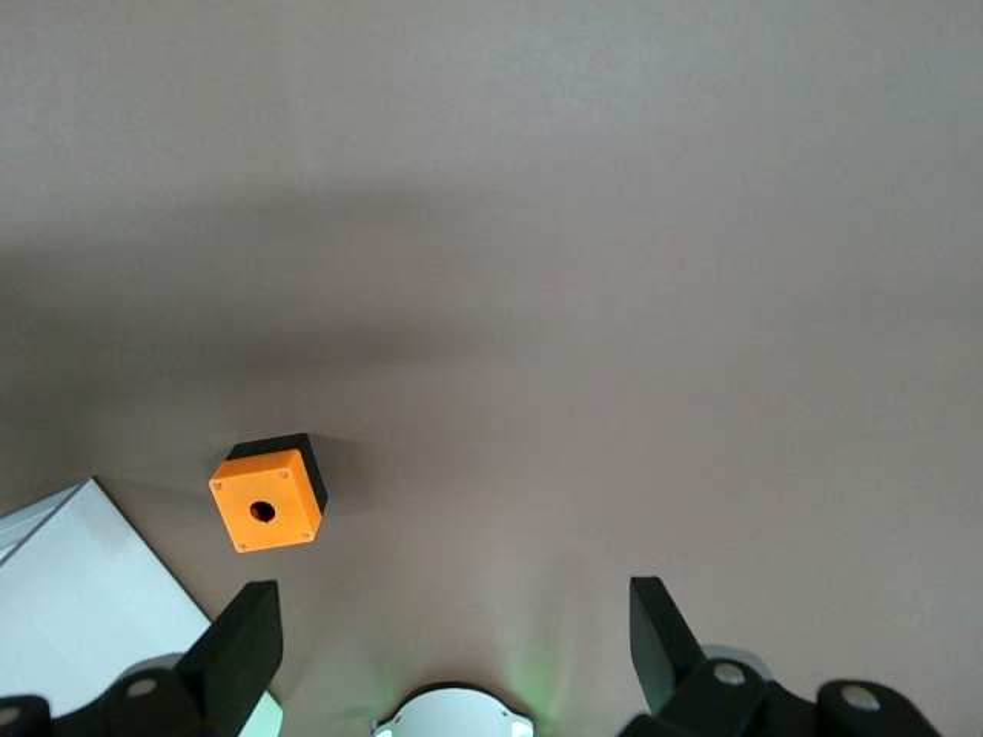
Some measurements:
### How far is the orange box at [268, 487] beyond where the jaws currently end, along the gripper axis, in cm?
33.3 centimeters

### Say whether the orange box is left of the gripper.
yes

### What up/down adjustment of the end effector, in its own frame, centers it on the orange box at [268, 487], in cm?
down by 7.8 centimeters

